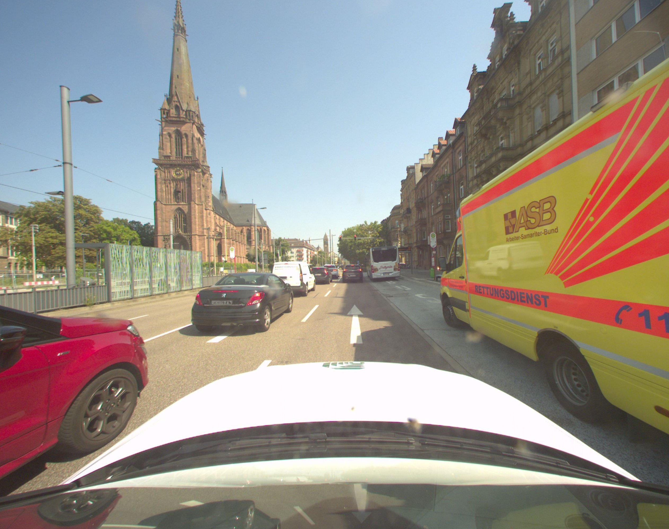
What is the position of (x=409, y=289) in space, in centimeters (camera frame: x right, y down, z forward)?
(430, 142, 1456)

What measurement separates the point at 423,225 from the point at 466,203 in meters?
41.5

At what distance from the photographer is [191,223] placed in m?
74.3

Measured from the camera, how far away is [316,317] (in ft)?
25.4

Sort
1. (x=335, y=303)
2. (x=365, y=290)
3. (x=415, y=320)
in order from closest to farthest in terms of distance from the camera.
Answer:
1. (x=415, y=320)
2. (x=335, y=303)
3. (x=365, y=290)

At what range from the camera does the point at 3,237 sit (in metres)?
51.2

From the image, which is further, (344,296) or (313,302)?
(344,296)

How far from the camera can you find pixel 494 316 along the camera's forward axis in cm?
376

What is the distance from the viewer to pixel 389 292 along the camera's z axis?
44.9ft

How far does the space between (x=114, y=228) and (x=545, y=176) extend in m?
79.1

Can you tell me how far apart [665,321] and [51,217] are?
82.0 metres

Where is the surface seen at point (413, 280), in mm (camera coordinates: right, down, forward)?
(6090, 1224, 19603)

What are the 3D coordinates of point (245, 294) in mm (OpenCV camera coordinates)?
(-2016, 671, 5950)

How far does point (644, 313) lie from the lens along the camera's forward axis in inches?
65.8

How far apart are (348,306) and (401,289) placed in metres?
6.35

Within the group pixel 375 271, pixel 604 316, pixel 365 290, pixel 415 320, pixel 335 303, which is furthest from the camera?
pixel 375 271

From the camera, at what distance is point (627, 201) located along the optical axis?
1.73m

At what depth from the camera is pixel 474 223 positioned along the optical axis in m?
4.11

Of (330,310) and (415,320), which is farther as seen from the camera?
(330,310)

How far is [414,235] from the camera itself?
52836mm

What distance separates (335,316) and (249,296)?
281 centimetres

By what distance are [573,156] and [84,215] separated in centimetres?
8006

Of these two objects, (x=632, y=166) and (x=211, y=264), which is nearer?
(x=632, y=166)
